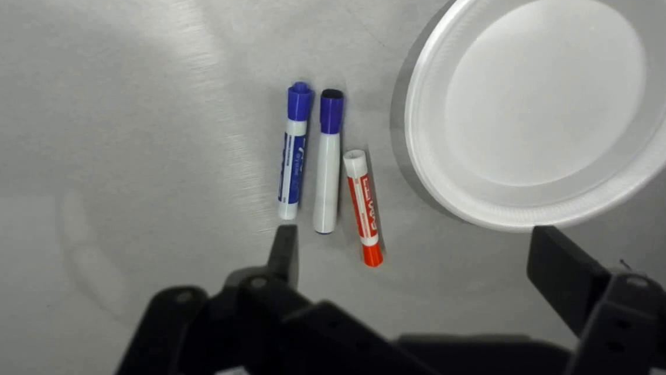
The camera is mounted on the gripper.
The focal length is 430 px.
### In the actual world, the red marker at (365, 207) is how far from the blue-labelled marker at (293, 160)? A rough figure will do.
8 cm

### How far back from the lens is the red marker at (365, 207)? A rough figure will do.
37 cm

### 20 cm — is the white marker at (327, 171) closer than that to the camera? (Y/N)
N

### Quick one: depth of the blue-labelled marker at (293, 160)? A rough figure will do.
35 cm

